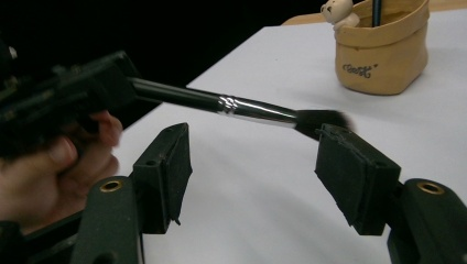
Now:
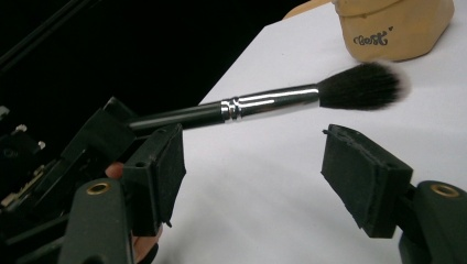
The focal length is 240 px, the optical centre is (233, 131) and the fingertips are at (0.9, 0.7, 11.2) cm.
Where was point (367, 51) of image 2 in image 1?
[352, 79]
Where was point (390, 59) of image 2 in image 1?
[368, 91]
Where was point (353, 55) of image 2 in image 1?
[339, 79]
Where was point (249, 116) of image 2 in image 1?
[240, 115]
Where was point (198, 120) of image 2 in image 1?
[195, 102]
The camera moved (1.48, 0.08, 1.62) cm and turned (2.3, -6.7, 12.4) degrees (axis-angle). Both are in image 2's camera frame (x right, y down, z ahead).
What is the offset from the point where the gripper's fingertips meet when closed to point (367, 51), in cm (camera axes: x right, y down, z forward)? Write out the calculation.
Match in image 1: (352, 79)
Lens distortion: small
With the camera's turn undone = (352, 79) rotated by (-2.3, 6.7, -12.4) degrees = (373, 57)
Shift in x = 373 - 367 = 6 px, too small to triangulate
Estimated depth ≈ 22.9 cm
Right of the camera ≈ 12.9 cm
Down from the camera ≈ -7.8 cm
Offset = (right, down, depth) - fingertips = (12.9, -7.8, 22.9) - (0.9, 0.7, 11.2) = (12.0, -8.5, 11.7) cm
Between the fingers? no
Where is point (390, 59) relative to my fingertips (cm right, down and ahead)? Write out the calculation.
Match in image 1: (368, 91)
Lens distortion: small
With the camera's turn undone = (368, 91) rotated by (-2.3, 6.7, -12.4) degrees = (394, 65)
Shift in y = 65 - 59 = 6 px, too small to triangulate
Estimated depth ≈ 22.2 cm
Right of the camera ≈ 14.7 cm
Down from the camera ≈ -6.7 cm
Offset = (right, down, depth) - fingertips = (14.7, -6.7, 22.2) - (0.9, 0.7, 11.2) = (13.8, -7.4, 11.0) cm
Between the fingers? no
